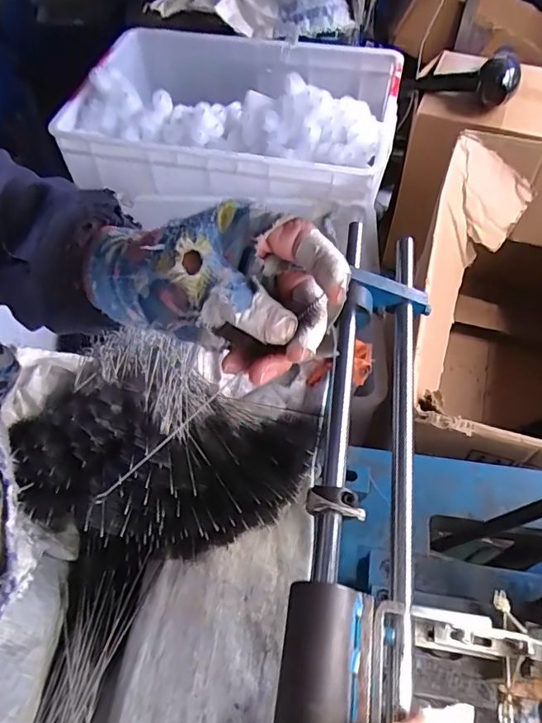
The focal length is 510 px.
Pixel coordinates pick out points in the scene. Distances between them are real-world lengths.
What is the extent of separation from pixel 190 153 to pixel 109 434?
2.137 feet

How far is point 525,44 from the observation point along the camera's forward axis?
4.110 feet

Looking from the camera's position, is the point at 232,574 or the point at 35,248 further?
the point at 232,574

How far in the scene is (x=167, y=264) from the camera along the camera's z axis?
0.252 metres

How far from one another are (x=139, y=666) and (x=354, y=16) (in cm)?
132.3

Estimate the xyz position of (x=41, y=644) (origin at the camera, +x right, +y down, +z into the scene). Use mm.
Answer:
(-165, 203, 367)

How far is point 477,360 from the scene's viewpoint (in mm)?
900

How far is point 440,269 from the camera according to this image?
29.00 inches

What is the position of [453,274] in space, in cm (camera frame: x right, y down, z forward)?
(27.6, -13.2, 78.1)

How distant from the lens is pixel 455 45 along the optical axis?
51.70 inches

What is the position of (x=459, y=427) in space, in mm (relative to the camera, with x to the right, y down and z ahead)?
(193, 68, 524)

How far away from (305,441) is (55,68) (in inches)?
80.88

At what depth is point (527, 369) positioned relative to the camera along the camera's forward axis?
2.804 feet

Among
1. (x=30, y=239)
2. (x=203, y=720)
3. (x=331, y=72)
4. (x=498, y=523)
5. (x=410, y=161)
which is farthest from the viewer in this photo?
(x=410, y=161)

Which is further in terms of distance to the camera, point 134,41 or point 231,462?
point 134,41

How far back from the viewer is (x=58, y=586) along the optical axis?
0.405 m

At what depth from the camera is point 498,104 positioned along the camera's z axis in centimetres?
105.9

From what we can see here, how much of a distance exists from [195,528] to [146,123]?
2.841 feet

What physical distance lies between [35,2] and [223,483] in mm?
2326

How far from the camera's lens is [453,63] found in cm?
125.7

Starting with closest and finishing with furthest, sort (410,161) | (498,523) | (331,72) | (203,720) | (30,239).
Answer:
(30,239) < (203,720) < (498,523) < (331,72) < (410,161)

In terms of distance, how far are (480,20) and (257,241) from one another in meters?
1.411

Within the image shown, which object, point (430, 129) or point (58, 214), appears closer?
point (58, 214)
